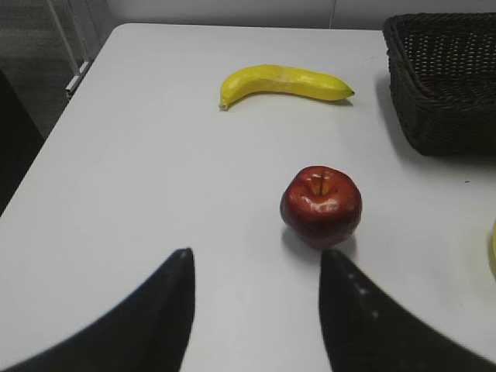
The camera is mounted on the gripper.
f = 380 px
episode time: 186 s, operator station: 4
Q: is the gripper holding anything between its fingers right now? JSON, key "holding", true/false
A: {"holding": false}
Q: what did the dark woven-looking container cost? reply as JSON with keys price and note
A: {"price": null, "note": "can't tell the price from a photo"}
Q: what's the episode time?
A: 186 s
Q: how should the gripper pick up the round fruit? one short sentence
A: Close the fingers gently around its sides so it doesn't bruise or roll away.
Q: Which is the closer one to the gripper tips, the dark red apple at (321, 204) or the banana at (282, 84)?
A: the dark red apple
